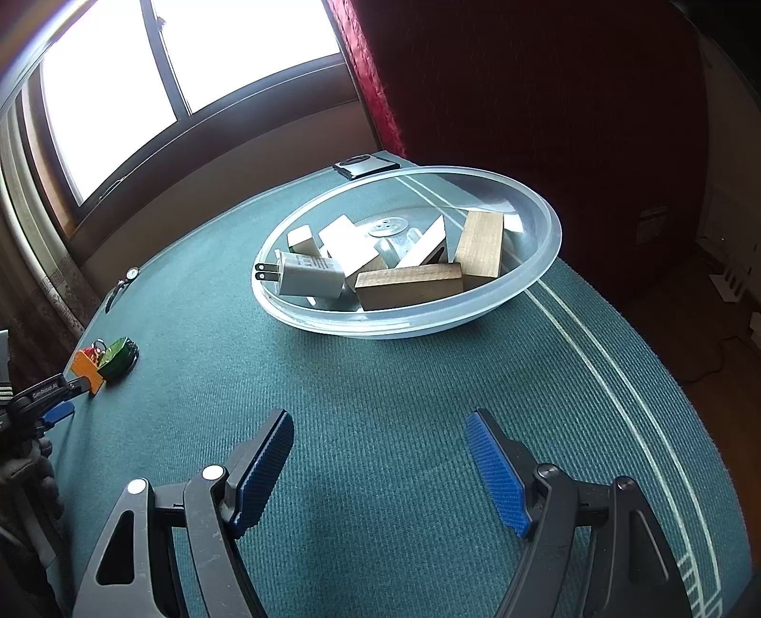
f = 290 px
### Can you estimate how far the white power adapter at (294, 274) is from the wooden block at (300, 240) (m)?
0.03

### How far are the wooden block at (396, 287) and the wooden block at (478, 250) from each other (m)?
0.07

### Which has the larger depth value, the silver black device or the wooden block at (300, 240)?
silver black device

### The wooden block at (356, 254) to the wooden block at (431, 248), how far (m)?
0.06

